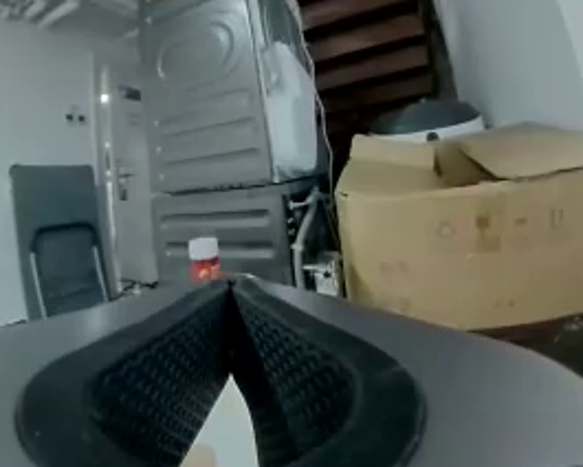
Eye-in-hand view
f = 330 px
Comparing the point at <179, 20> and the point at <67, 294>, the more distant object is the point at <67, 294>.
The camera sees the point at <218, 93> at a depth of 0.92 metres.
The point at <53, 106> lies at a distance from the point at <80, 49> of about 0.54 metres.
